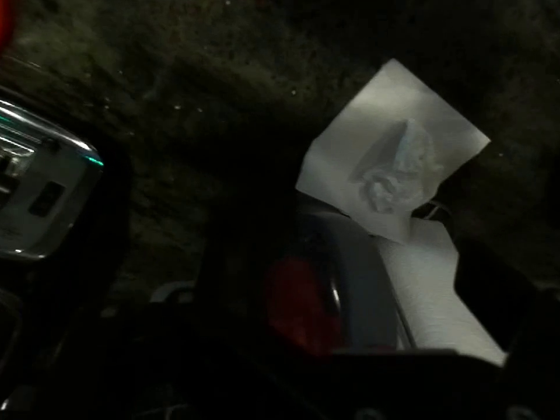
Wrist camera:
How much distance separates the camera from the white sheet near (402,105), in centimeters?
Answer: 40.3 centimeters
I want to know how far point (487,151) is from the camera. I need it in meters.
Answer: 0.450 meters
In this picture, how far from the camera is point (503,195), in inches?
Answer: 19.2 inches
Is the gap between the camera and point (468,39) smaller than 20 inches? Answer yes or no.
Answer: yes
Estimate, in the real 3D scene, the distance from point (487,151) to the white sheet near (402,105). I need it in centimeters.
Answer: 11.6 centimeters
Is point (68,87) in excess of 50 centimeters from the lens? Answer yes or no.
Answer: no
